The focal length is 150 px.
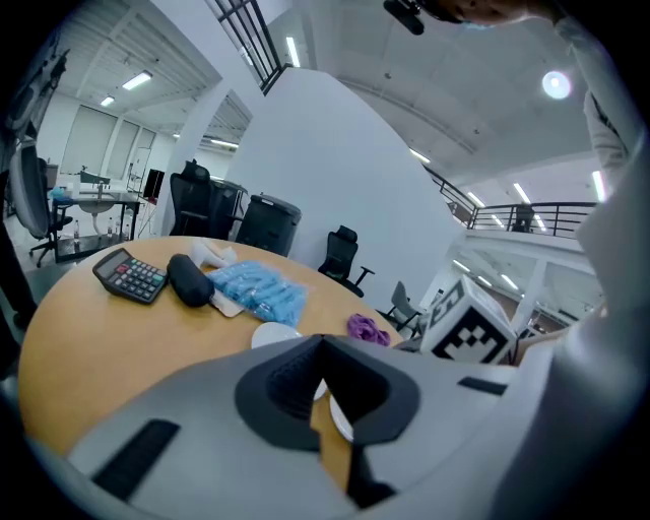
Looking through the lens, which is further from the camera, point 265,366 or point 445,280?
point 445,280

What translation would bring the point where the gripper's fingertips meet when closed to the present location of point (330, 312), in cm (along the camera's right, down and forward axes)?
(1.5, 11.9, 37.7)

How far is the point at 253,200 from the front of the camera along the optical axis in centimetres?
146.7

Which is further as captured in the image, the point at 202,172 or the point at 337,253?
the point at 337,253

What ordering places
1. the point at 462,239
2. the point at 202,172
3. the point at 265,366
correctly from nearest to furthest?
1. the point at 265,366
2. the point at 202,172
3. the point at 462,239

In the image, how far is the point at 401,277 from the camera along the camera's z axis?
2.335 meters

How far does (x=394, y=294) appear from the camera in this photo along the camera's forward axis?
1.716 metres

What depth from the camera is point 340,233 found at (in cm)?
206.8

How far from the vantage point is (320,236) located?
2.183 metres

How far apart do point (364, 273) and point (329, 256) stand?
52.1cm

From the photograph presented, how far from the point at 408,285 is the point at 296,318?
2.531m

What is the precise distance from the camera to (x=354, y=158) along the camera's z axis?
1958 millimetres

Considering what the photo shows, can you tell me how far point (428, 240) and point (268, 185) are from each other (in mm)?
2636

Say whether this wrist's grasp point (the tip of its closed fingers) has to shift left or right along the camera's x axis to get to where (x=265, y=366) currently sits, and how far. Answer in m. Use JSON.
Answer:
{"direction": "left", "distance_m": 0.036}

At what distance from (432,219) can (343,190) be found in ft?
4.985

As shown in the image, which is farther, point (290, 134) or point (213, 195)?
point (290, 134)

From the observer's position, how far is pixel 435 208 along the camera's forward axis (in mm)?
2107

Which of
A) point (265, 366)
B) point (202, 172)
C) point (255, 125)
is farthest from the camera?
point (255, 125)

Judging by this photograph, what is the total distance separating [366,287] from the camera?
2351 millimetres

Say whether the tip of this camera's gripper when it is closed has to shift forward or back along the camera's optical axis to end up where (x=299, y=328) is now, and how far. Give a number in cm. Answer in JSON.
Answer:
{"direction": "forward", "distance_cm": 24.0}

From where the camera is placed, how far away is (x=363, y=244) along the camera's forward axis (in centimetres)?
221.5

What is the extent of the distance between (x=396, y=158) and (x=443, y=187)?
2.306 metres

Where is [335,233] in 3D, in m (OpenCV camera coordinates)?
(0.166, -0.371, 2.076)

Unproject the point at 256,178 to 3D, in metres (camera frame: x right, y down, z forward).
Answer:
(-1.003, -1.226, 2.024)

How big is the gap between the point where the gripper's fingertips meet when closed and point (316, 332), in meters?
0.284

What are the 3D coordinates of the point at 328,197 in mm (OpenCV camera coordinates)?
(70, -888, 2076)

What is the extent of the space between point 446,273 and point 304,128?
6.000 meters
